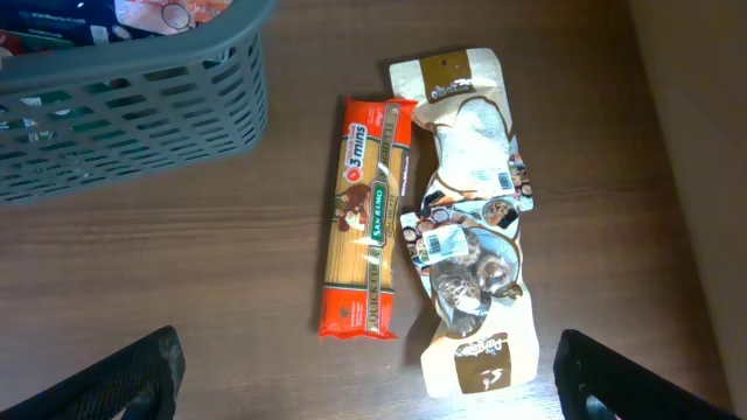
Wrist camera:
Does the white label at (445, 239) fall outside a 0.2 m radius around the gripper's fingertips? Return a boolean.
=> True
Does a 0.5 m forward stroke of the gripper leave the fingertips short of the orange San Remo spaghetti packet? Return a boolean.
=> False
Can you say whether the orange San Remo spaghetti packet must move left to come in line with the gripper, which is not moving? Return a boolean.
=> False
